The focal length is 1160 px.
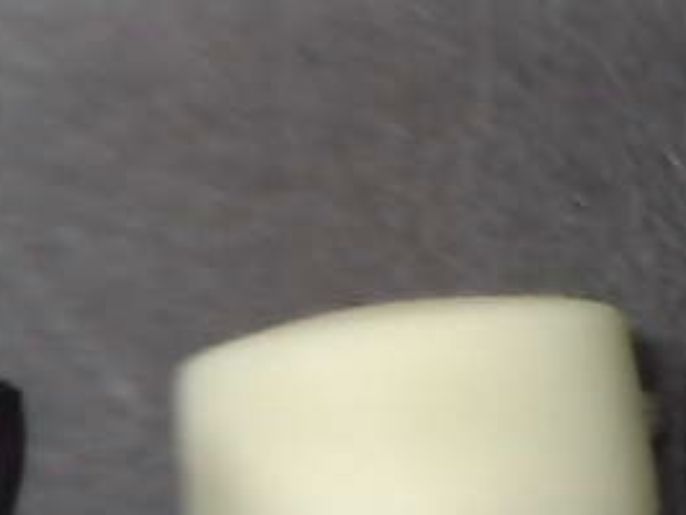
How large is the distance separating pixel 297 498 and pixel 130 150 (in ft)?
0.24

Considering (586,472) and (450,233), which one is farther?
(450,233)

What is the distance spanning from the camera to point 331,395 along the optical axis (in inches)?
5.49

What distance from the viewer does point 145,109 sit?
188 millimetres

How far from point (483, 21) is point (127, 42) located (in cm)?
5.9

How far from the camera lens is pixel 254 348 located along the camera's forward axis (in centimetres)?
14.7

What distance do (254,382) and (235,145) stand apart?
55mm

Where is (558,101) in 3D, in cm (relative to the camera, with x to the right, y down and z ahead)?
(3.5, -2.6, 18.9)

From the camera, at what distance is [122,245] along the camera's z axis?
0.18m

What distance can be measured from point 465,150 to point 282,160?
0.098 ft

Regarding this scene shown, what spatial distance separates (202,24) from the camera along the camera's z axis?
0.627ft

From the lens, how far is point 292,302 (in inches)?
7.18

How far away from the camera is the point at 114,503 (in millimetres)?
177

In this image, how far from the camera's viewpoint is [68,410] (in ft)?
0.59

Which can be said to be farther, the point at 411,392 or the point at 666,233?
the point at 666,233

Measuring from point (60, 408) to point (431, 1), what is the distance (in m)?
0.09

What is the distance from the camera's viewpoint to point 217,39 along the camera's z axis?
191mm

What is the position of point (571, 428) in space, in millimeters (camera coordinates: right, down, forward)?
(27, 20, 142)

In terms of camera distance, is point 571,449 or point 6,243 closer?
point 571,449

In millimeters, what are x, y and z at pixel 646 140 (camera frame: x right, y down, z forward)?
(49, -19, 188)
